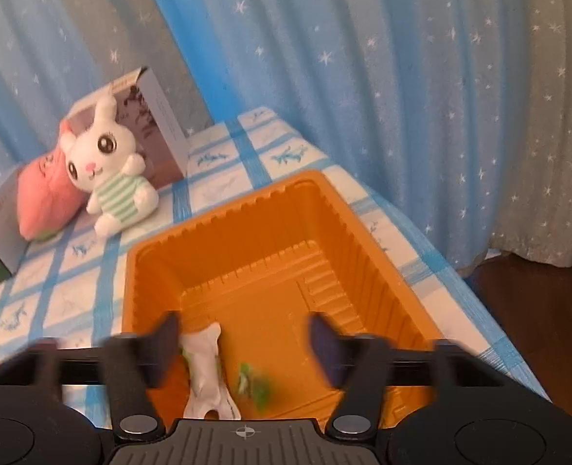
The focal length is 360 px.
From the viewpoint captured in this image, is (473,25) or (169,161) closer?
(169,161)

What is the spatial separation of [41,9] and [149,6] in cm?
27.9

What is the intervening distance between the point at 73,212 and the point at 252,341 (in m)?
0.481

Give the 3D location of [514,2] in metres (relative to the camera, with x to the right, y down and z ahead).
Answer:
(0.561, -0.532, 0.605)

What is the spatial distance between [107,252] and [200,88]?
0.422 metres

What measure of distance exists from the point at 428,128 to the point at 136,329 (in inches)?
30.18

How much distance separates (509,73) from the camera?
0.714 m

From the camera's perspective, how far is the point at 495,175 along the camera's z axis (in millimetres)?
901

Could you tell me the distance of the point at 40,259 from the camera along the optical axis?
538 millimetres

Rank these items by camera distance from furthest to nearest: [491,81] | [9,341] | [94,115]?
[491,81]
[94,115]
[9,341]

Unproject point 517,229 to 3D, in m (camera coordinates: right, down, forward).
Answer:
(0.798, -0.009, 1.070)

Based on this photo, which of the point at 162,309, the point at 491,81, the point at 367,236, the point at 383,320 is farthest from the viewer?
the point at 491,81

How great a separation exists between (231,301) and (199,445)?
0.312 meters

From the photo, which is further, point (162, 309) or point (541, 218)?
point (541, 218)

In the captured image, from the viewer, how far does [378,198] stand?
0.413 m

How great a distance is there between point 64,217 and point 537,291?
1.382 m

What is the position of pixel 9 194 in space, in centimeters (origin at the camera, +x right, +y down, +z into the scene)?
(-55.3, -7.8, 58.0)

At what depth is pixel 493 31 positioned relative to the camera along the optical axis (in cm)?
64.1

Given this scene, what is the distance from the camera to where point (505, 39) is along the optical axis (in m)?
0.655

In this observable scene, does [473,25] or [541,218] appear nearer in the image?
[473,25]

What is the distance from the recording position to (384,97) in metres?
0.708

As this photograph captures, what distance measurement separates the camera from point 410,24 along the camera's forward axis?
0.639m

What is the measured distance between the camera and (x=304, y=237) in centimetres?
39.1
